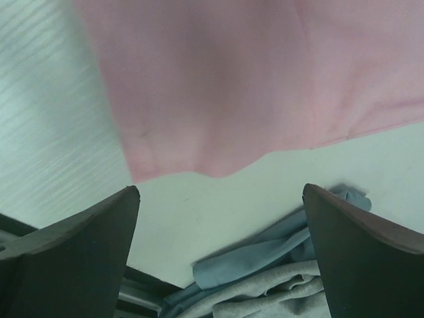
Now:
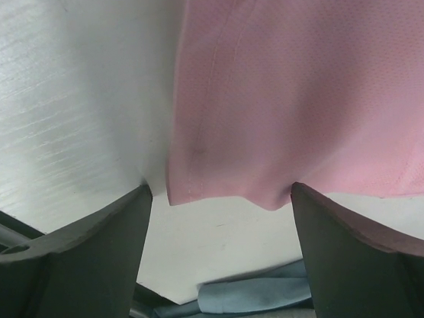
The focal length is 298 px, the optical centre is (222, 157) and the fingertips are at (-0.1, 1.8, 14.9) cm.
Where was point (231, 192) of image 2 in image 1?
[182, 167]
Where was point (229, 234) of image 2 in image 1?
[197, 207]
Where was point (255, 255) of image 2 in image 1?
[230, 225]
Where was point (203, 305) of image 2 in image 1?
[199, 281]
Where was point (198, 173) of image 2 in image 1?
[148, 154]
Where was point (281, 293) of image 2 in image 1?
[261, 256]
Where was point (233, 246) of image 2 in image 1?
[206, 219]
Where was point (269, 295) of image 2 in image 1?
[251, 259]
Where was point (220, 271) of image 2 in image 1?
[207, 247]
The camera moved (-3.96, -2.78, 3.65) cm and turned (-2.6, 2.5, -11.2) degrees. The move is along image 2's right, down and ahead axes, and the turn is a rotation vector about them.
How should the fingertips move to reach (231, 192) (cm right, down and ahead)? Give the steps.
Same point in image 1: (182, 167)
Lens distortion: small
Without the rotation = (182, 167) rotated by (2.6, -2.5, 11.2) degrees = (169, 144)
Parallax in x = 169 − 231 = -62 px
Pixels from centre = 169 − 222 = -53 px
Depth = (focal length × move right − pixels from centre × move ahead) / parallax = (298 × (-3.96) − (-53) × 3.65) / (-62) = (-1180.08 − (-193.45)) / (-62) = -986.63 / (-62) = 15.9 cm
Right of the camera = (x − centre x) × depth / focal length = (231 − 222) × 15.9 / 298 = 0.5 cm
Down from the camera = (y − centre y) × depth / focal length = (192 − 157) × 15.9 / 298 = 1.9 cm
Offset = (right, down, depth) − fingertips = (0.5, 1.9, 15.9) − (-0.1, 1.8, 14.9) = (0.6, 0.1, 1.0) cm
Between the fingers? maybe
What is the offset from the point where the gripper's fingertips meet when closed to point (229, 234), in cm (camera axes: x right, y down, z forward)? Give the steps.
Same point in image 1: (197, 207)
Lens distortion: small
Without the rotation = (197, 207) rotated by (2.6, -2.5, 11.2) degrees = (176, 186)
Parallax in x = 176 − 229 = -53 px
Pixels from centre = 176 − 222 = -46 px
Depth = (focal length × move right − pixels from centre × move ahead) / parallax = (298 × (-3.96) − (-46) × 3.65) / (-53) = (-1180.08 − (-167.9)) / (-53) = -1012.18 / (-53) = 19.1 cm
Right of the camera = (x − centre x) × depth / focal length = (229 − 222) × 19.1 / 298 = 0.4 cm
Down from the camera = (y − centre y) × depth / focal length = (234 − 157) × 19.1 / 298 = 4.9 cm
Offset = (right, down, depth) − fingertips = (0.4, 4.9, 19.1) − (-0.1, 1.8, 14.9) = (0.5, 3.1, 4.2) cm
Between the fingers? no
